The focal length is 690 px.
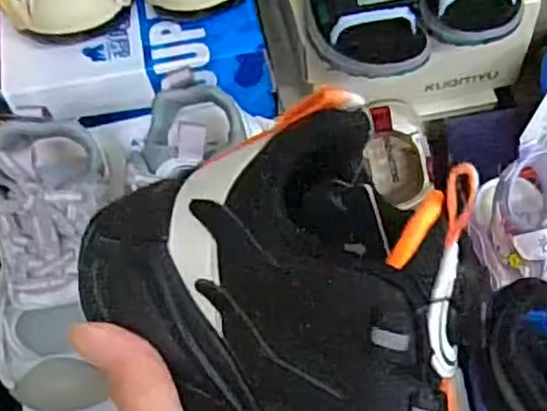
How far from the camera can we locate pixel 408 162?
0.62 metres

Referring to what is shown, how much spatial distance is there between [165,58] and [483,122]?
0.27 meters

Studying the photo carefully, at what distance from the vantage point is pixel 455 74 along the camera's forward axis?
2.046ft

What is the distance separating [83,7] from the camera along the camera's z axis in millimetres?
557

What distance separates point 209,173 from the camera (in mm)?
242

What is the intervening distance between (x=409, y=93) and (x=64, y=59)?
28.7 centimetres

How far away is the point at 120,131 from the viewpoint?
1.887ft

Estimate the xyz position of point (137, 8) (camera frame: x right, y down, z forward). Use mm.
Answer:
(-104, -157, 588)

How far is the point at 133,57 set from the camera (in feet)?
1.88

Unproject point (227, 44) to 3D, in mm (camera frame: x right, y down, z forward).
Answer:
(-33, -126, 567)

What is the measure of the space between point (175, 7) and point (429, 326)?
16.74 inches

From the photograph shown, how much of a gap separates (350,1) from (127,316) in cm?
33.9

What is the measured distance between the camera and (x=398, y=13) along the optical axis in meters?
0.50

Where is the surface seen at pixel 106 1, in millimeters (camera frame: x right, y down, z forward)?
(-121, -153, 561)

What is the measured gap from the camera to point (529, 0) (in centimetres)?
56.9

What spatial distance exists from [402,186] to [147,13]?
0.26 m

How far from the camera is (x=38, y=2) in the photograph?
549mm

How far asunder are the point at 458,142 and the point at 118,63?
287 millimetres
